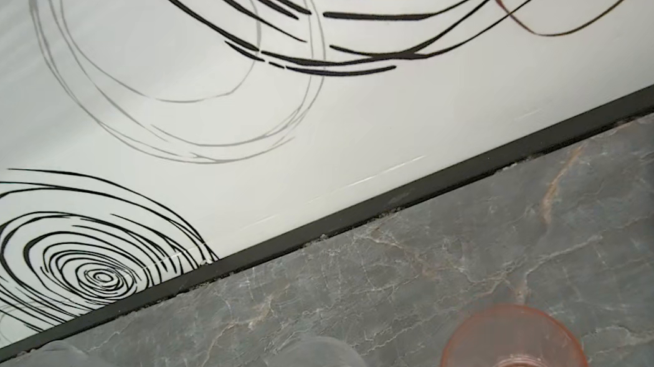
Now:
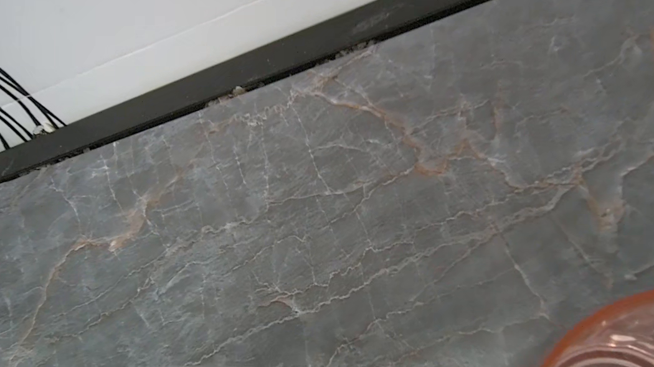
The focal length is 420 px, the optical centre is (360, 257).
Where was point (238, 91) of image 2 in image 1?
[324, 237]
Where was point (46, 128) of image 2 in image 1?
[208, 261]
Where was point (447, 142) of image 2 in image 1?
[437, 260]
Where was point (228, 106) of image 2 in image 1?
[318, 245]
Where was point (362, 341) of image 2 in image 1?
out of view
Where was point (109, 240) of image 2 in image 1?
[249, 321]
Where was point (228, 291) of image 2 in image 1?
[317, 346]
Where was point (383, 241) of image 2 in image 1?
[403, 314]
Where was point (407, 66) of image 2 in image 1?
[416, 221]
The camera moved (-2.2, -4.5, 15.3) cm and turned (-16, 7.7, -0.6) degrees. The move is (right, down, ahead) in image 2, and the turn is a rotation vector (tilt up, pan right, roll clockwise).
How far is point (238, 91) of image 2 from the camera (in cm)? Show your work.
Match in image 1: (324, 237)
Lens distortion: small, but non-square pixels can throw off triangulation
Depth by eye ≈ 23.5 cm
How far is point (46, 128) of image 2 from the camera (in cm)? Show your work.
Match in image 1: (208, 261)
Lens distortion: small, but non-square pixels can throw off triangulation
Depth by eye ≈ 29.6 cm
